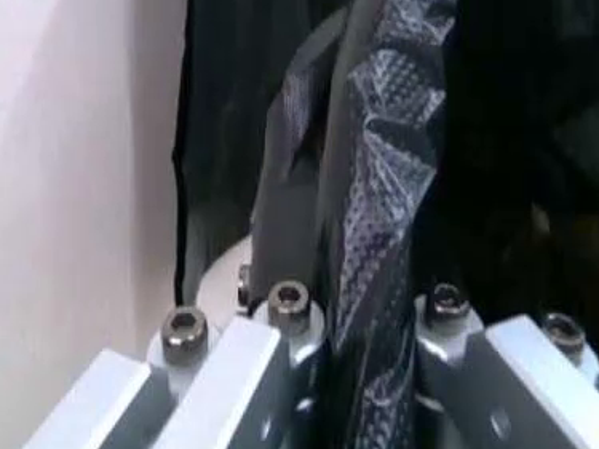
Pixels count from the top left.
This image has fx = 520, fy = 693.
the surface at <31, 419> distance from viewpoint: 15.7 inches
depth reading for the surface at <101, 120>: 14.8 inches
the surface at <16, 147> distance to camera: 13.2 inches
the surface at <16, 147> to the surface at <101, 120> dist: 2.4 inches
